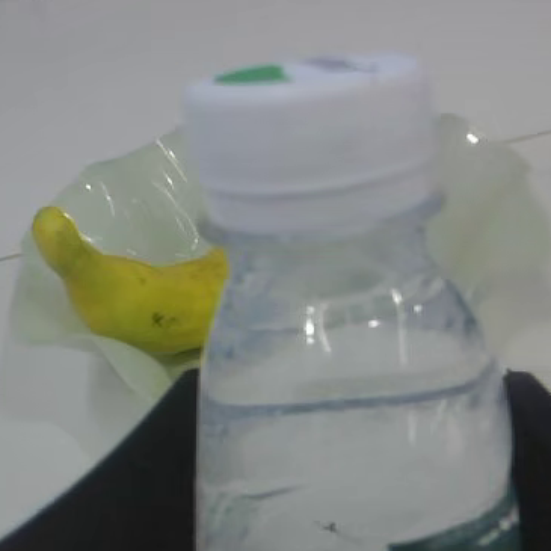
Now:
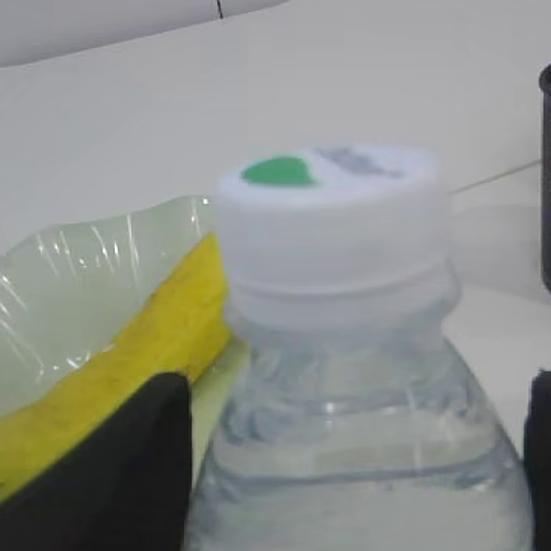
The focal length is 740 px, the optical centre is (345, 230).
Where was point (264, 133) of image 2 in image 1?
[397, 55]
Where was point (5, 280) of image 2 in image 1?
[171, 154]
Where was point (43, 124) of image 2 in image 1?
[186, 32]
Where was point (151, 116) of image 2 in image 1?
[287, 32]
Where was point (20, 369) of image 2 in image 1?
[177, 235]
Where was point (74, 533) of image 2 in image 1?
on the gripper
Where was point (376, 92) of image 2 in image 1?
[510, 24]
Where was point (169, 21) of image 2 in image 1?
out of view
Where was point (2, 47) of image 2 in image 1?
out of view
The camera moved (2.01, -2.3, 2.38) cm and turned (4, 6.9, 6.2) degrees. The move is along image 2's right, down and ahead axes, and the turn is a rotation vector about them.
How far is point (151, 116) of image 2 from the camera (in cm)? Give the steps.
Same point in image 1: (287, 32)
Lens distortion: small
With the camera's turn undone = (287, 32) rotated by (-4, -6.9, -6.2) degrees = (179, 96)
Parallax in x = 179 - 151 = 28 px
Pixels from centre = 179 - 345 = -166 px
Depth = (focal length * move right - pixels from centre * move ahead) / parallax = (740 * 2.01 - (-166) * 2.38) / 28 = (1487.4 - (-395.08)) / 28 = 1882.48 / 28 = 67.2 cm
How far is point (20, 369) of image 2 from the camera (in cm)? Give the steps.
Same point in image 1: (177, 235)
Lens distortion: small
With the camera's turn undone = (177, 235) rotated by (-4, -6.9, -6.2) degrees = (84, 312)
Parallax in x = 84 - 20 = 64 px
Pixels from centre = 84 - 345 = -261 px
Depth = (focal length * move right - pixels from centre * move ahead) / parallax = (740 * 2.01 - (-261) * 2.38) / 64 = (1487.4 - (-621.18)) / 64 = 2108.58 / 64 = 32.9 cm
